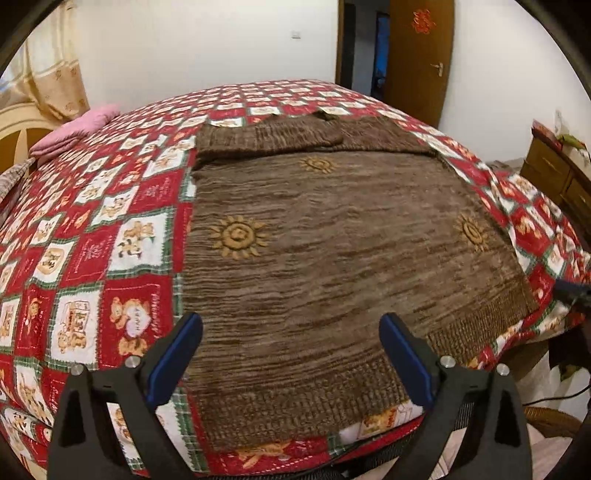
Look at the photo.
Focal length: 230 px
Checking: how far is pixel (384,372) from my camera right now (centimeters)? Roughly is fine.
~14 centimeters

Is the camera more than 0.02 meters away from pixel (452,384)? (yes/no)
Yes

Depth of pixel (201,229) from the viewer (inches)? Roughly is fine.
~8 inches

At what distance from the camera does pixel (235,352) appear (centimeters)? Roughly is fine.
~15 centimeters

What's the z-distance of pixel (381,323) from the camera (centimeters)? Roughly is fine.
~10 centimeters

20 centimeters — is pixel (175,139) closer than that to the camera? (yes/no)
No

